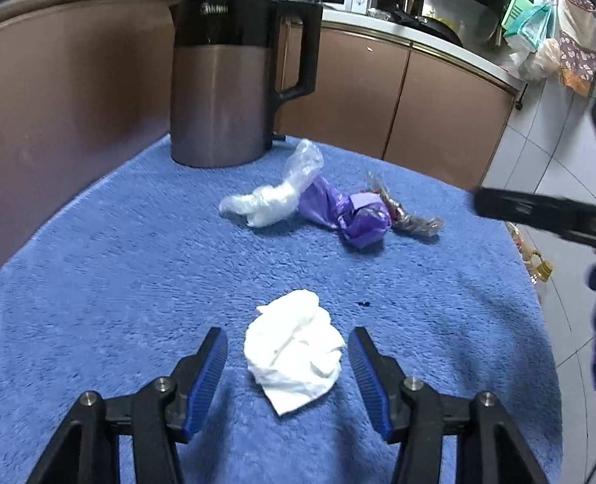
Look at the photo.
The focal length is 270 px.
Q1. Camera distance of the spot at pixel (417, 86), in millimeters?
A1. 790 mm.

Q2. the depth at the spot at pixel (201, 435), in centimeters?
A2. 11.0 cm.

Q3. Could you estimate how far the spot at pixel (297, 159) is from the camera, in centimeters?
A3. 22.8 cm.

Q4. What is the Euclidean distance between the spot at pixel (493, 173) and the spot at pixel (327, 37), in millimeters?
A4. 824 mm.

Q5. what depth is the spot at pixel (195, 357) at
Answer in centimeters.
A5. 8.7 cm.

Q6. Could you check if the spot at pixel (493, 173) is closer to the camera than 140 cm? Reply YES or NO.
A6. YES.

